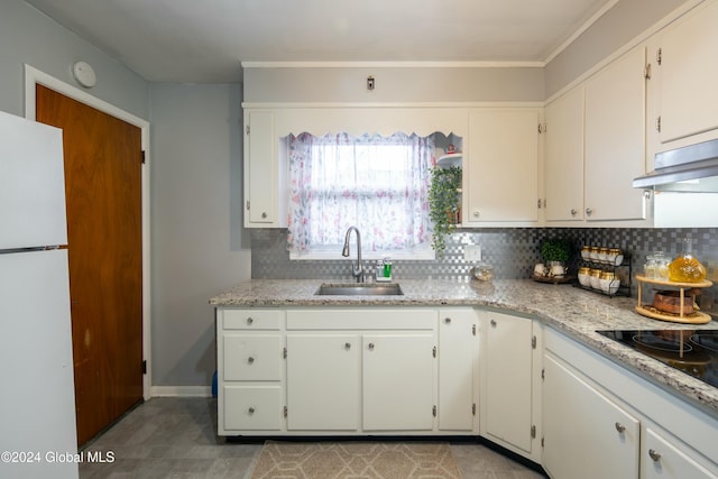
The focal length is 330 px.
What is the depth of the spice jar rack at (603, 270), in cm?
192.4
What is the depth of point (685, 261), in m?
1.400
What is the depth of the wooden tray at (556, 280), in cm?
230.6
